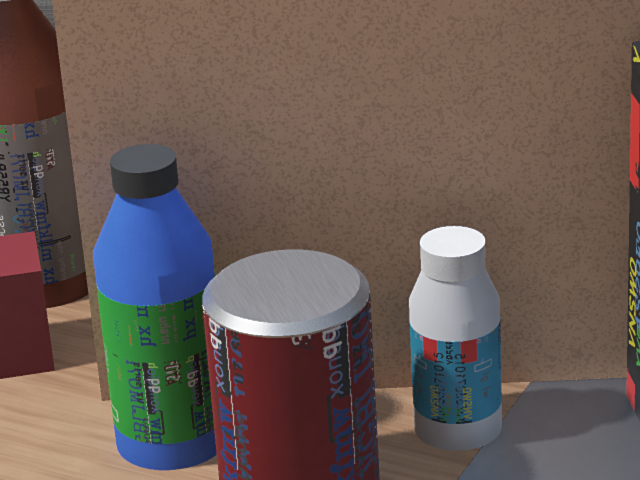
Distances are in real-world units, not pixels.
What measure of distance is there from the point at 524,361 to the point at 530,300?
0.035m

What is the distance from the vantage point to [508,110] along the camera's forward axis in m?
0.971

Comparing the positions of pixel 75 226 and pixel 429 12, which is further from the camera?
pixel 75 226

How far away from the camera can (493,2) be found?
37.25 inches

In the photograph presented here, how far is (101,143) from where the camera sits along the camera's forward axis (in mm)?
981

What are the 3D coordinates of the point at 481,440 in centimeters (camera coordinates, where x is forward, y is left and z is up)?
(99.1, -7.7, -9.5)

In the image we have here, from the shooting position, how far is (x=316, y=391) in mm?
901

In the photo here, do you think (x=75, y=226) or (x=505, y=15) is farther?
(x=75, y=226)

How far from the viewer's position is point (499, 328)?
0.977 meters

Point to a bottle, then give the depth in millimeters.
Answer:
(455, 343), 963 millimeters

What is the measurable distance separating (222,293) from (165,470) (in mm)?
119

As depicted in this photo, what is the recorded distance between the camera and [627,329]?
3.368ft

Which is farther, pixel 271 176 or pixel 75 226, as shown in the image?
pixel 75 226

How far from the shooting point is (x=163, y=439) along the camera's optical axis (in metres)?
0.981

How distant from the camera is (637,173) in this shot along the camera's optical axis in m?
0.953

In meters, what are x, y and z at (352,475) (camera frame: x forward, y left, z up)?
(0.931, -0.015, -0.105)

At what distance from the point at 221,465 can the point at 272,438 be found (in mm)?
44

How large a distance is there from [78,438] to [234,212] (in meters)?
0.136
